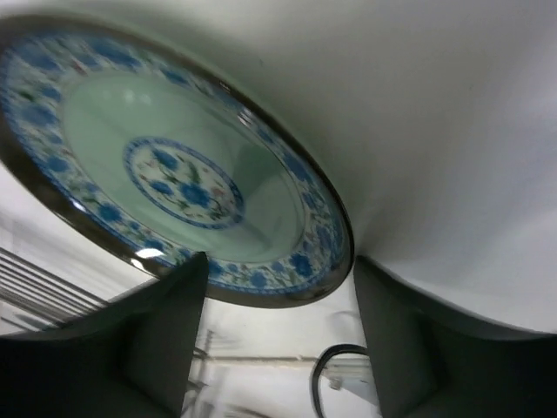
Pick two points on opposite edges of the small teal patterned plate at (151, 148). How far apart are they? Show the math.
Actual span ≈ 13.5 cm
Opposite edges: (26, 37), (306, 289)
Span in pixels = √((306 - 26)² + (289 - 37)²) = 377 px
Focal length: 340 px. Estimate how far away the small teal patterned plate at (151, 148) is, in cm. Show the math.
Distance = focal length × actual span / span in pixels = 340 × 13.5 / 377 = 12.2 cm
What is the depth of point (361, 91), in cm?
8.6
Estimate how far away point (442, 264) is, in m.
0.130
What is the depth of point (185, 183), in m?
0.138
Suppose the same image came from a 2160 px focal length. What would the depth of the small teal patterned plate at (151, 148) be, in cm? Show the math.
Distance = focal length × actual span / span in pixels = 2160 × 13.5 / 377 = 77.3 cm
